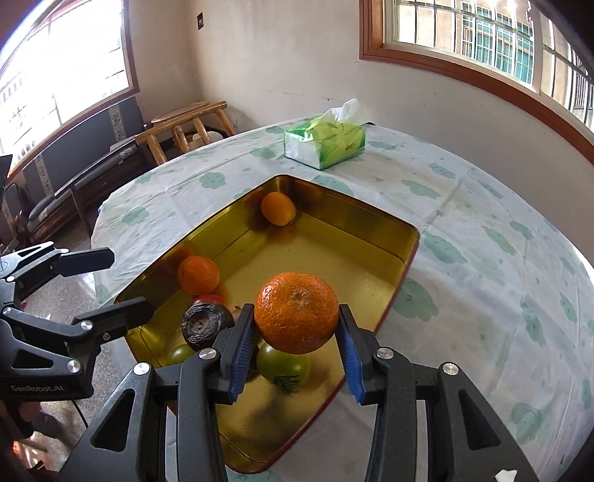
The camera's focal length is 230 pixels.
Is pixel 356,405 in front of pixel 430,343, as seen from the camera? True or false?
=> true
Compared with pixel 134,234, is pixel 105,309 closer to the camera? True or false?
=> true
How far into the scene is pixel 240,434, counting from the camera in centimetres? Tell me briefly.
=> Around 12.3 centimetres.
